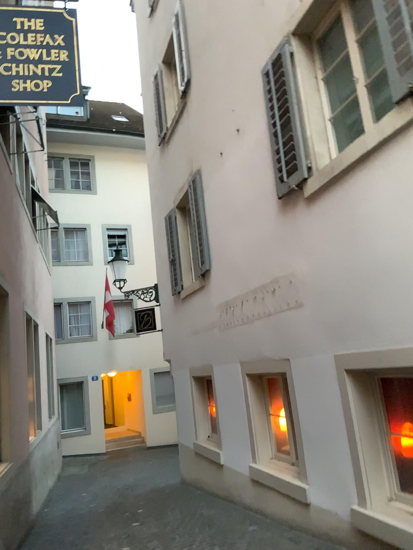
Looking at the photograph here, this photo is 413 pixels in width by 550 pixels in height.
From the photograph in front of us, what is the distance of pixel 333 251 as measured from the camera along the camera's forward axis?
370cm

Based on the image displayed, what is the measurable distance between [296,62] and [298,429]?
3.43 m

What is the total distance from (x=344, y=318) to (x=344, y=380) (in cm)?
49

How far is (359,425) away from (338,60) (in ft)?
9.98

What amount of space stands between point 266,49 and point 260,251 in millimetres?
2025

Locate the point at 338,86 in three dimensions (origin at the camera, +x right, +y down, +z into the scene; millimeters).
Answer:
(1139, -1581, 3961)

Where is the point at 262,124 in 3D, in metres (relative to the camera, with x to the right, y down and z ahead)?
(0.58, -1.48, 4.69)

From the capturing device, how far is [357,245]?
11.2ft

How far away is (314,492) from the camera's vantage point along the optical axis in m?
4.13

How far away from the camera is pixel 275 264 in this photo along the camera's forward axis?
4.61 metres

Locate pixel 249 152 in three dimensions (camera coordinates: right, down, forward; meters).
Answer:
(0.48, -1.27, 4.98)

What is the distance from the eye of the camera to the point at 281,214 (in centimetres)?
448

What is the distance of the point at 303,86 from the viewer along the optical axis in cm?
412

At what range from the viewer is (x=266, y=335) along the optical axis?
4.89 m

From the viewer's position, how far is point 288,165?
4227 mm

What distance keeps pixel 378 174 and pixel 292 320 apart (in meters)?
1.73

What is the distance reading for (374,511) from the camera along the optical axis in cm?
341
